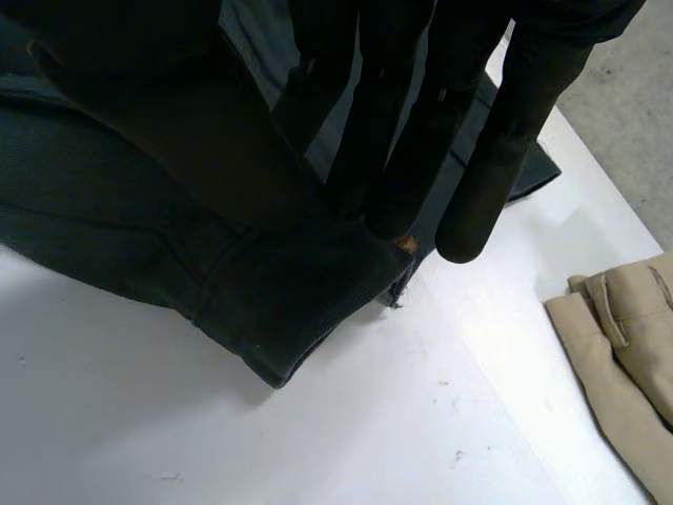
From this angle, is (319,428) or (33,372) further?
(319,428)

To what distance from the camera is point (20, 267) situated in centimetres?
13.5

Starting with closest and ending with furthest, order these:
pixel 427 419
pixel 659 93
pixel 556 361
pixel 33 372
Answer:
1. pixel 33 372
2. pixel 427 419
3. pixel 556 361
4. pixel 659 93

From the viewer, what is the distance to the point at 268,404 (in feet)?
0.53

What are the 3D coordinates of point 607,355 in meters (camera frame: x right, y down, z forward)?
(0.200, 0.077, 0.299)

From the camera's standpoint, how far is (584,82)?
61.5cm

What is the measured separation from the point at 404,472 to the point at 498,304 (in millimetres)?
144

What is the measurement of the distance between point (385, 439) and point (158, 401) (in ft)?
0.32

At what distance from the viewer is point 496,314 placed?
0.28 metres

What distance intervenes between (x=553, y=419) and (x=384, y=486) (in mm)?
145

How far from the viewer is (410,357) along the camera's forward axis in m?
0.21

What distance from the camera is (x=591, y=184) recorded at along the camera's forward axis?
1.812ft

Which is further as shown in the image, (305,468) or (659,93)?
(659,93)

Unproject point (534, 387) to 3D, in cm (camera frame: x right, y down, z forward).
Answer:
(12.8, 8.8, 26.1)

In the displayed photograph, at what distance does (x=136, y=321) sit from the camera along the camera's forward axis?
0.15 metres

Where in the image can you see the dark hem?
(264, 305)

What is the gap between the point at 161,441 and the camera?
0.13 meters

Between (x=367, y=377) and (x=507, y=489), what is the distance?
0.10 m
